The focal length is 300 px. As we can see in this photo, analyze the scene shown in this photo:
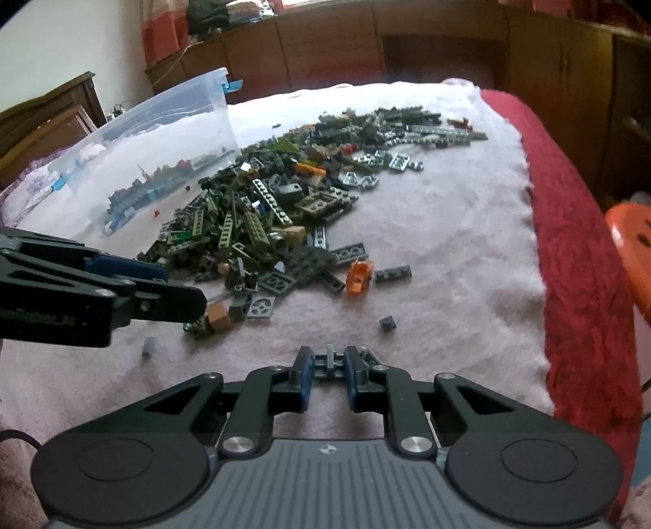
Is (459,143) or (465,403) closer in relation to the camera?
(465,403)

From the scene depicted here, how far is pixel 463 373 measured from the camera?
0.462 ft

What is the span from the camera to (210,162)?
388 millimetres

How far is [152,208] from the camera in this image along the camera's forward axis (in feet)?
1.157

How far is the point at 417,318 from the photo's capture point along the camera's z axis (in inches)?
6.66

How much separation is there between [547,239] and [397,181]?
0.152 m

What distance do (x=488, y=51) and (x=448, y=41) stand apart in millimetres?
196

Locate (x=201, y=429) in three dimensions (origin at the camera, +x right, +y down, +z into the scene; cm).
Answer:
(-3.2, 3.6, 6.5)

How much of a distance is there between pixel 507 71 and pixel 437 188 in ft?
4.341

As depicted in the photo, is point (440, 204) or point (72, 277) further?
point (440, 204)

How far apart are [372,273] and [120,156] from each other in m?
0.360

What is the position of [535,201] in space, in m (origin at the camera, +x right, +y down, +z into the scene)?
(0.192, -0.078, 0.227)

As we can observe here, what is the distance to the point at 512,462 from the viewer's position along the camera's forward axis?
1.75 inches

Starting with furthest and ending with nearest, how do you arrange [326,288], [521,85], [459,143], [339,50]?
[339,50], [521,85], [459,143], [326,288]

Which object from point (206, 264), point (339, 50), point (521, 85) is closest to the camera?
point (206, 264)

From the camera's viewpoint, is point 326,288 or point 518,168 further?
point 518,168

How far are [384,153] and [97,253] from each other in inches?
11.92

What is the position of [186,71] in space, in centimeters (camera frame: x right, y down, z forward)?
(-94.7, -140.6, 146.1)

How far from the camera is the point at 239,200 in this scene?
0.854ft

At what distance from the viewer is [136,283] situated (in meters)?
0.116

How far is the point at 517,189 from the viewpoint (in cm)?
23.8

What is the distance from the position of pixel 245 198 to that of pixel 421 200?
6.24 inches

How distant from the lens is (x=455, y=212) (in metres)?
0.229
